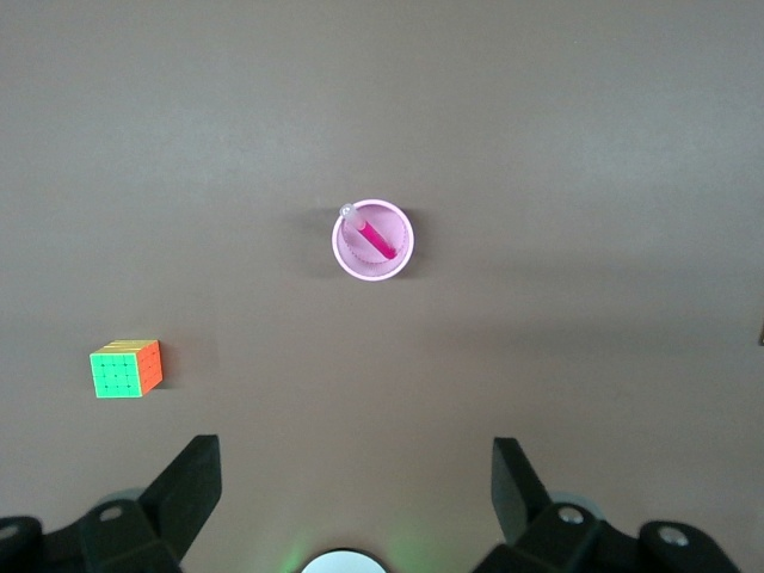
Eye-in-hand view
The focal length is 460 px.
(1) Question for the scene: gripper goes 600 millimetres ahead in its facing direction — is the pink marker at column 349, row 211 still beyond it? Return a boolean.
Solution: False
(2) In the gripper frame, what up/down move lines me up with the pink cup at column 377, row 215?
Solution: 121 millimetres up
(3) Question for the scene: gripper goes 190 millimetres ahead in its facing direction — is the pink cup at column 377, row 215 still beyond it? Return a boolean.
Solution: True
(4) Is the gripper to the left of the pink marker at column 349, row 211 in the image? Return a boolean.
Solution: False
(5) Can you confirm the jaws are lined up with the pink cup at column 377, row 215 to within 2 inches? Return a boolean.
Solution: False
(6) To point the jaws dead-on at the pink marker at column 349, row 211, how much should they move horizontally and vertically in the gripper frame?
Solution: 29 millimetres to the left and 118 millimetres up
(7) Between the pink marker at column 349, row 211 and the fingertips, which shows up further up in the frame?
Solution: The pink marker at column 349, row 211
